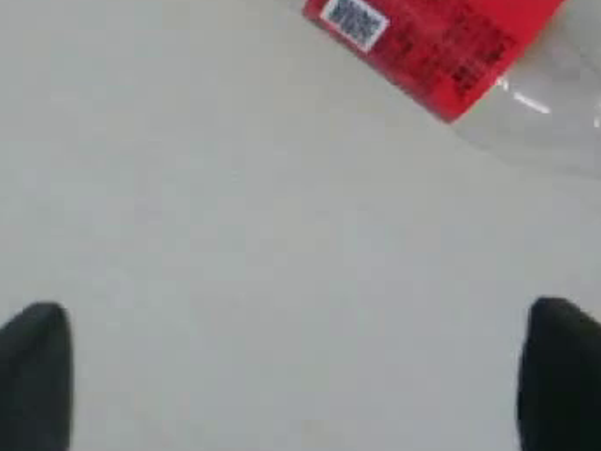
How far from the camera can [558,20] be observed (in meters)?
0.184

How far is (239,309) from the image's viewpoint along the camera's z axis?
27.7 cm

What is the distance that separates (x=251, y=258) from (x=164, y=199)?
33 mm

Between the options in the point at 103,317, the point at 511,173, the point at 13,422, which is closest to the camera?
the point at 13,422

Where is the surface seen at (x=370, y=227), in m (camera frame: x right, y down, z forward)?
(0.021, 0.000, 0.264)

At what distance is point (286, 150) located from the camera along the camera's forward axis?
0.261m

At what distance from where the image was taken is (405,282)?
26.7 cm

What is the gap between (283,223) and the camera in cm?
26.7

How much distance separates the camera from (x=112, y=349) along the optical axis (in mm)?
287

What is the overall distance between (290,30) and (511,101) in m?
0.081

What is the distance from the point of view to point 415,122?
0.831 feet

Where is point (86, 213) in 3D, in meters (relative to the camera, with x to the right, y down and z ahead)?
(-0.068, -0.004, 0.276)

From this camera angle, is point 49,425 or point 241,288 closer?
point 49,425

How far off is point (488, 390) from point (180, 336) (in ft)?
0.322

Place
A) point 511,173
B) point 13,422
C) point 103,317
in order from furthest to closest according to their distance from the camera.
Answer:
point 103,317, point 511,173, point 13,422

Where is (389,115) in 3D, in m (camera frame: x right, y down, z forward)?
(0.027, -0.033, 0.254)

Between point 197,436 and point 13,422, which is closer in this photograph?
point 13,422

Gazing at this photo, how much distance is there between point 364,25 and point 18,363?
0.123 metres

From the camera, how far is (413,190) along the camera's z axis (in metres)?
0.259

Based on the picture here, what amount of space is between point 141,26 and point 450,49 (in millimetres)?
108

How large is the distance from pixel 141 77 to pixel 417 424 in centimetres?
13.8

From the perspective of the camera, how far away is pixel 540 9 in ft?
0.594
